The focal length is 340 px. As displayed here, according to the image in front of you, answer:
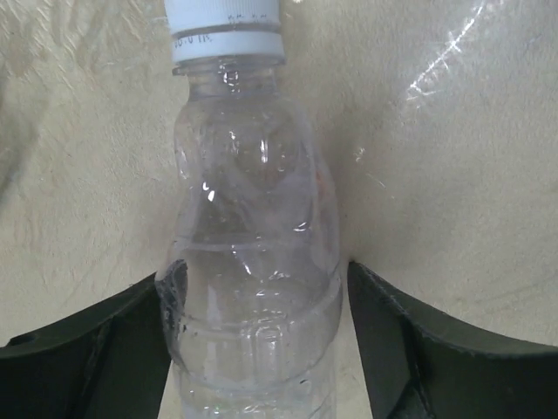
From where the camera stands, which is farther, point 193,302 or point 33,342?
point 193,302

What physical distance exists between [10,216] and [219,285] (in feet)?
0.37

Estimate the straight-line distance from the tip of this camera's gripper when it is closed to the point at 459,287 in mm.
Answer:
86

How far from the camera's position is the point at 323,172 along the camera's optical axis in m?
0.13

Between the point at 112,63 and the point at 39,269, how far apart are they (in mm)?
114

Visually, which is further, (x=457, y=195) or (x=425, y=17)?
(x=457, y=195)

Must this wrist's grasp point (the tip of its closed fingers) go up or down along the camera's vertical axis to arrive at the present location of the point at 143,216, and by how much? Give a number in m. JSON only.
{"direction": "up", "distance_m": 0.023}

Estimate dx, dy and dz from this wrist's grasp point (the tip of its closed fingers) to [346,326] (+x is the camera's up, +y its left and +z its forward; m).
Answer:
(-0.032, -0.039, 0.018)

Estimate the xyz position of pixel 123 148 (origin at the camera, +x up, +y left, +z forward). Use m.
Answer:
(0.025, 0.064, 0.135)

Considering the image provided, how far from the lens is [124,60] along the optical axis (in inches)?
4.69

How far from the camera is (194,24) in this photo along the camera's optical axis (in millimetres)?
87

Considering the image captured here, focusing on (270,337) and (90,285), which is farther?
(90,285)

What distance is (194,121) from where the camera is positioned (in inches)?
4.47

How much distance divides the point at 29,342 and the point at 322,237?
3.65 inches

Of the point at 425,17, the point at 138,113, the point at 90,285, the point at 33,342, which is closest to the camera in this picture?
the point at 33,342

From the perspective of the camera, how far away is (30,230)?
159mm

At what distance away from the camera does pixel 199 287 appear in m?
0.12

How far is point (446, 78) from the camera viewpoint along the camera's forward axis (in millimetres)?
111

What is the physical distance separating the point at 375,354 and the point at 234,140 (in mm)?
82

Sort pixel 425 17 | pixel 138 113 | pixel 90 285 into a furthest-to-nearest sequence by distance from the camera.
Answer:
pixel 90 285, pixel 138 113, pixel 425 17

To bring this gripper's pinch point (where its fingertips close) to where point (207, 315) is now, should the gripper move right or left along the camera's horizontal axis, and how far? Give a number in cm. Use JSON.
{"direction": "left", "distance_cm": 1.9}

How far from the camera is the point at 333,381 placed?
0.19 m

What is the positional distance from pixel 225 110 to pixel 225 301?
0.212ft

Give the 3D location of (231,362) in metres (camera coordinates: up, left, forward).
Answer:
(-0.053, 0.019, 0.119)

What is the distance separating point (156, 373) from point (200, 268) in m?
0.04

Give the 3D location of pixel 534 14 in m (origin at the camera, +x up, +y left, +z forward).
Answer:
(0.059, -0.075, 0.101)

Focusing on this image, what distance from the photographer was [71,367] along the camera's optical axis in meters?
0.07
